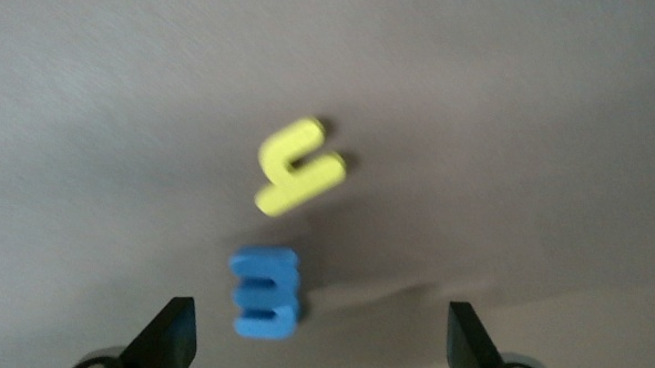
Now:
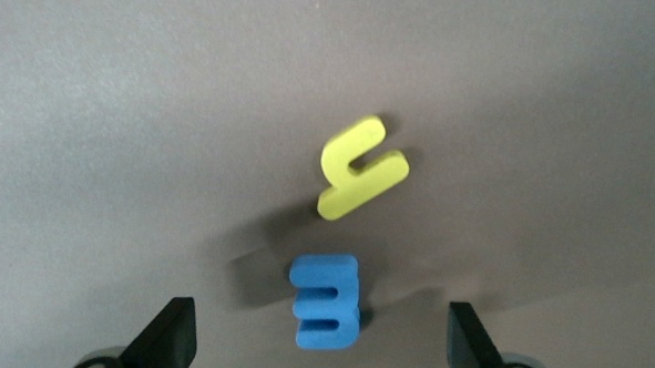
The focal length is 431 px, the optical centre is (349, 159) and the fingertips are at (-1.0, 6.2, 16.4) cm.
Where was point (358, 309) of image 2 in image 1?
[296, 301]
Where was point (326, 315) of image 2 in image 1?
[263, 305]
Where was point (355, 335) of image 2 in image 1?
[292, 326]
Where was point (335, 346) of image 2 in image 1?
[272, 335]
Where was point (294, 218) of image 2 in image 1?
[242, 213]
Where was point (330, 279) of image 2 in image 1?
[269, 271]
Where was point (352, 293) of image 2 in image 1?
[290, 285]
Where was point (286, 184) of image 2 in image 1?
[234, 179]
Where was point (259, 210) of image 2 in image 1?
[208, 202]
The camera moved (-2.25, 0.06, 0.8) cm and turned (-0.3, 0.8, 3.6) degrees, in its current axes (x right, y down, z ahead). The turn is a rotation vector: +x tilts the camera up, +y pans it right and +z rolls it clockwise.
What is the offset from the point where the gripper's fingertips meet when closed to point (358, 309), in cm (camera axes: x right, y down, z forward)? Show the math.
In image 1: (296, 301)
Lens distortion: small
Without the rotation = (296, 301) rotated by (0.3, -0.8, -3.6) degrees = (299, 302)
Shift in x = 299 - 358 = -59 px
Pixels from centre = 299 - 349 = -50 px
Depth = (focal length · move right - pixels from centre · move ahead) / shift = (431 · (-2.25) - (-50) · 0.8) / (-59) = (-969.75 - (-40)) / (-59) = -929.75 / (-59) = 15.8 cm
Right of the camera = (x - centre x) · depth / focal length = (358 - 349) · 15.8 / 431 = 0.3 cm
Down from the camera = (y - centre y) · depth / focal length = (309 - 159) · 15.8 / 431 = 5.5 cm
Offset = (right, down, depth) - fingertips = (0.3, 5.5, 15.8) - (-1.0, 6.2, 16.4) = (1.3, -0.7, -0.6) cm
Between the fingers? yes
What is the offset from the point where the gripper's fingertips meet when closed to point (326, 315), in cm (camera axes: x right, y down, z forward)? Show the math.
In image 1: (263, 305)
Lens distortion: small
Without the rotation = (263, 305) rotated by (0.3, -0.8, -3.6) degrees = (266, 308)
Shift in x = 266 - 326 = -60 px
Pixels from centre = 266 - 349 = -83 px
Depth = (focal length · move right - pixels from centre · move ahead) / shift = (431 · (-2.25) - (-83) · 0.8) / (-60) = (-969.75 - (-66.4)) / (-60) = -903.35 / (-60) = 15.1 cm
Right of the camera = (x - centre x) · depth / focal length = (326 - 349) · 15.1 / 431 = -0.8 cm
Down from the camera = (y - centre y) · depth / focal length = (315 - 159) · 15.1 / 431 = 5.5 cm
Offset = (right, down, depth) - fingertips = (-0.8, 5.5, 15.1) - (-1.0, 6.2, 16.4) = (0.2, -0.7, -1.3) cm
Between the fingers? yes
